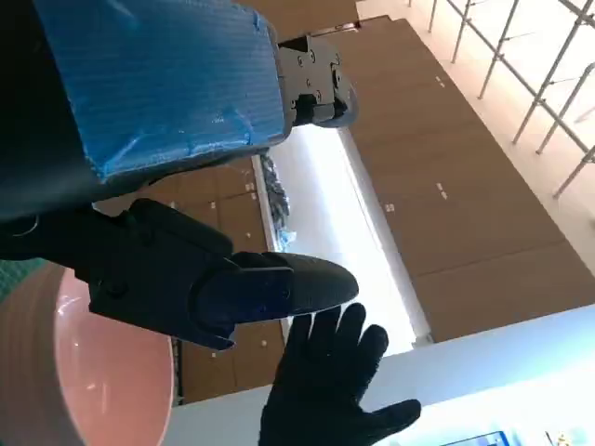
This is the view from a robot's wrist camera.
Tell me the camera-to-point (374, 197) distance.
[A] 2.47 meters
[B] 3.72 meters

A

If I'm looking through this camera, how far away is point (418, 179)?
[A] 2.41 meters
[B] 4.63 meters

A

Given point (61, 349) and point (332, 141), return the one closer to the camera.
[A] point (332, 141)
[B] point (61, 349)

B

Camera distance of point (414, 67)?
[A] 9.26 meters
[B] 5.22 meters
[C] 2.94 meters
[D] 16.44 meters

C

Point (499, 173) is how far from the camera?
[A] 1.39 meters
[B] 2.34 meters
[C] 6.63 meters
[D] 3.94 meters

B

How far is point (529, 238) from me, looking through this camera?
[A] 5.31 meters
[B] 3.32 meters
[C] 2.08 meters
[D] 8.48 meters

C

